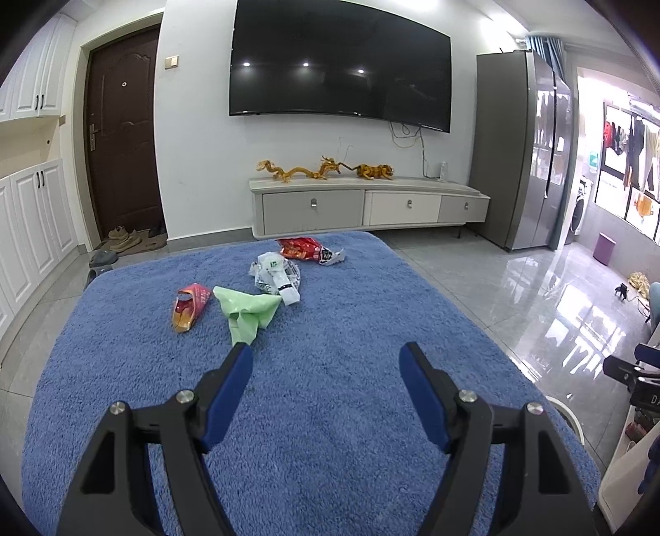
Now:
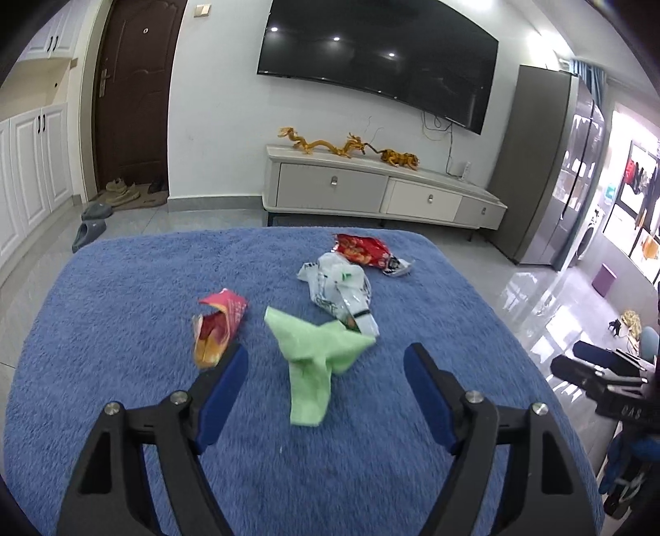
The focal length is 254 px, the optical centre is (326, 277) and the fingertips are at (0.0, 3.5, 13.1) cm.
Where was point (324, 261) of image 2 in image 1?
[261, 257]
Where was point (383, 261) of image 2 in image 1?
[317, 254]
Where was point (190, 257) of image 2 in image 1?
[177, 271]
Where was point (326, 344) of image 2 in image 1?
[249, 302]
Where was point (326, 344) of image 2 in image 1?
[250, 302]
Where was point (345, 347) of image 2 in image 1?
[261, 303]
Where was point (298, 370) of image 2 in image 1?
[233, 323]
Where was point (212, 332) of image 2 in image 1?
[185, 309]
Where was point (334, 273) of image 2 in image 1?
[265, 263]
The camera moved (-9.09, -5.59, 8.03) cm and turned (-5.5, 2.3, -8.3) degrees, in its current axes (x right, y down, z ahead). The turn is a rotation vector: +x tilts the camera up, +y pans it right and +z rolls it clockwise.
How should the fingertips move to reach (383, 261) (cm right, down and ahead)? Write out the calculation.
Match in image 1: (317, 254)
Lens distortion: small
With the camera's turn undone = (317, 254) rotated by (5.5, -2.3, 8.3) degrees = (312, 227)
Parallax in x = 312 - 383 = -71 px
Pixels from centre = 312 - 326 = -14 px
Depth = (focal length * move right - pixels from centre * move ahead) / parallax = (254 * (-9.09) - (-14) * 8.03) / (-71) = (-2308.86 - (-112.42)) / (-71) = -2196.44 / (-71) = 30.9 cm
Right of the camera ≈ 7.1 cm
Down from the camera ≈ -2.0 cm
Offset = (right, down, depth) - fingertips = (7.1, -2.0, 30.9) - (0.0, 3.5, 13.1) = (7.1, -5.5, 17.8) cm
Would closing now pinch that exact spot? no
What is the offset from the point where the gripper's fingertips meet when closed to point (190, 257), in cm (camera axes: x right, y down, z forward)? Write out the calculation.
Match in image 1: (177, 271)
Lens distortion: too large to triangulate
Depth by eye ≈ 27.0 cm
Right of the camera ≈ -16.2 cm
Down from the camera ≈ -2.4 cm
Offset = (right, down, depth) - fingertips = (-16.2, -2.4, 27.0) - (0.0, 3.5, 13.1) = (-16.2, -5.9, 13.9) cm
Would closing now pinch that exact spot? no
